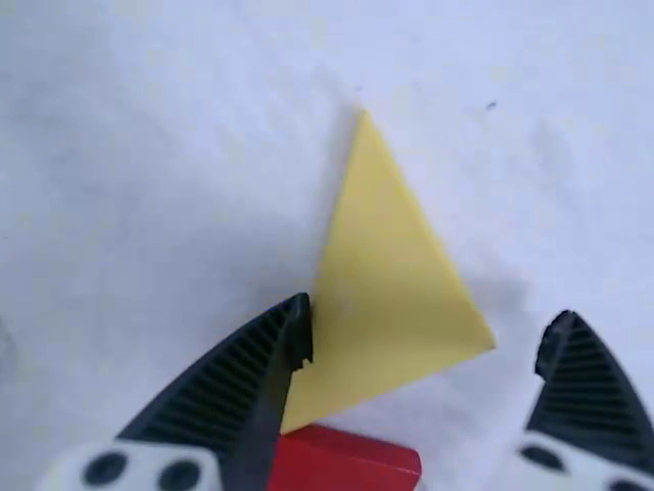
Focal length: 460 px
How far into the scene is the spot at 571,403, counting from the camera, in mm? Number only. 87
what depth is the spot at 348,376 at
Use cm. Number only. 13.3
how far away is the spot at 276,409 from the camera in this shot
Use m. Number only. 0.105
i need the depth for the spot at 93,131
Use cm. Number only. 10.9
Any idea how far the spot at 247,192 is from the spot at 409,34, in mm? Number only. 51
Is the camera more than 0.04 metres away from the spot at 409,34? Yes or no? Yes.
